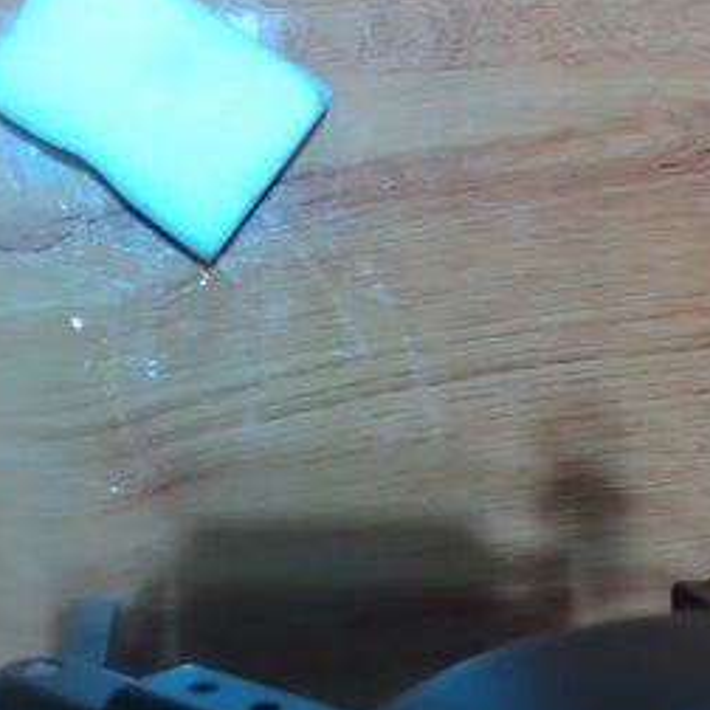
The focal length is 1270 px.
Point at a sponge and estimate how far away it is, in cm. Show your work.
Location: (125, 74)
Edge pixels: (28, 1), (272, 179)
Apparent size = sqrt((272 - 28)**2 + (179 - 1)**2) = 302 px
Real size ~ 9.4 cm
Distance = focal length * real size / apparent size = 1270 * 9.4 / 302 = 39.5 cm
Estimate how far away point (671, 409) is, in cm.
42.8
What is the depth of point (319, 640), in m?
0.429
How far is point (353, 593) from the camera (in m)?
0.429
